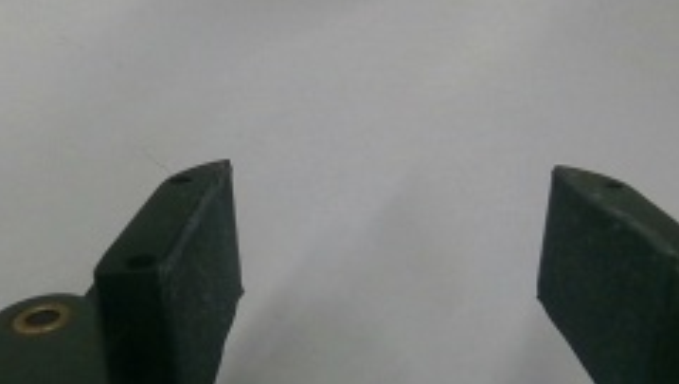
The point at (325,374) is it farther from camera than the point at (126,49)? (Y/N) N
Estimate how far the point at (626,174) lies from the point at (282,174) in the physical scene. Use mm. 89 mm
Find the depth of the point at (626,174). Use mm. 160 mm
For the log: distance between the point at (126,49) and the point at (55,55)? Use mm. 18 mm
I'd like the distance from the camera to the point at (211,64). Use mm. 168 mm
